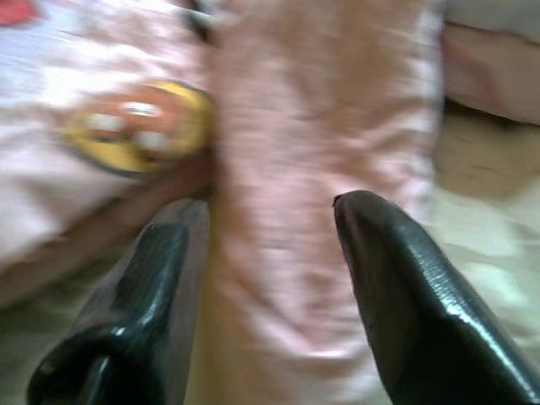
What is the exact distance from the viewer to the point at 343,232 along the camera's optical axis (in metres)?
0.095

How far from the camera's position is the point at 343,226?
94 millimetres

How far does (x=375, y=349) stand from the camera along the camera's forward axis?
0.075m

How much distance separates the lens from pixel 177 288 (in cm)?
6.1

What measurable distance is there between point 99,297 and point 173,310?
13mm

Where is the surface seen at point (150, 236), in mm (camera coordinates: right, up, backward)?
(-24, -8, -70)

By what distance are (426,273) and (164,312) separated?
0.149 ft

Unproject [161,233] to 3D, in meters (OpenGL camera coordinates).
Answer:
(-0.022, -0.007, -0.070)

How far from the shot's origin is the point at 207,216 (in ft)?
0.338

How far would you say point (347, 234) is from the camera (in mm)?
92

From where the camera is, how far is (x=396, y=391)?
0.223 ft

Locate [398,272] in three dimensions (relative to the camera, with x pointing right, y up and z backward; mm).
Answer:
(24, -13, -62)

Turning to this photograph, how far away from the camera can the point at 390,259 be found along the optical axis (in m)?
0.064

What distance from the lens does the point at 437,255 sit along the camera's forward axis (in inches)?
2.45
